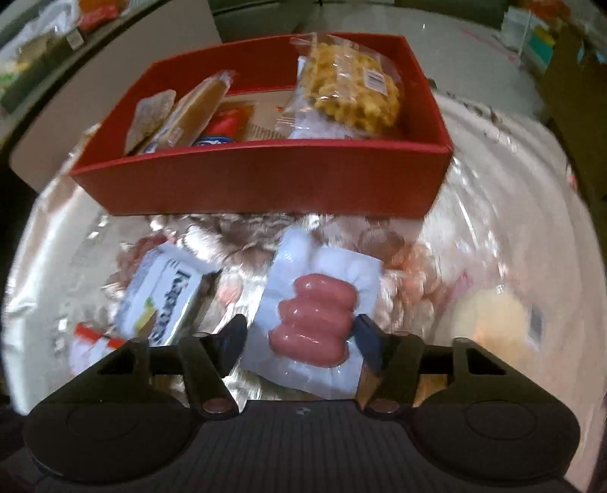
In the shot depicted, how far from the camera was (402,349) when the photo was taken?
0.084 m

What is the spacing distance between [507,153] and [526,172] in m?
0.026

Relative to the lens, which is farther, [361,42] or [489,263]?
[361,42]

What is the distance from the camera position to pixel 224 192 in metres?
0.182

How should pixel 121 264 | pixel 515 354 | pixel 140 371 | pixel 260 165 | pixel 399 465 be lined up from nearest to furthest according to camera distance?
pixel 399 465, pixel 140 371, pixel 515 354, pixel 260 165, pixel 121 264

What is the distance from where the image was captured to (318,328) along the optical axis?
5.13 inches

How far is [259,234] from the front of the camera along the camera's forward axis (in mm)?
197

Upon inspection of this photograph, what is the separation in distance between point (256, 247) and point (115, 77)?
40.6 centimetres

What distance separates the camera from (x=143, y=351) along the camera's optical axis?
0.075 m

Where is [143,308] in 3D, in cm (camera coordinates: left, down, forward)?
(10.6, 3.4, 16.5)

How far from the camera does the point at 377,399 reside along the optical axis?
5.9cm

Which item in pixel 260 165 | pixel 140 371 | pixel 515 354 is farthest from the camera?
pixel 260 165

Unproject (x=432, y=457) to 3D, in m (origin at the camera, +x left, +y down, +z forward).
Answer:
(-0.024, 0.036, 0.038)

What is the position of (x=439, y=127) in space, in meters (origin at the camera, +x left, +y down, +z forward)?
(-0.078, -0.074, 0.136)

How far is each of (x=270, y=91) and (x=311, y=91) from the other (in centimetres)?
13.1

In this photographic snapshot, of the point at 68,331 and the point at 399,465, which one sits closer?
the point at 399,465

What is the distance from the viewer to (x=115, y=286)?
19.5 cm

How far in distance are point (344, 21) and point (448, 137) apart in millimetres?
1298

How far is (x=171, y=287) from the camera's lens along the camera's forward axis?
6.67 inches

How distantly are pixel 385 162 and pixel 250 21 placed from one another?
2.497 feet

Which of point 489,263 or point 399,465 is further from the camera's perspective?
point 489,263

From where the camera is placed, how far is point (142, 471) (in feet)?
0.106

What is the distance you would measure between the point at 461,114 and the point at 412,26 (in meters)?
1.155
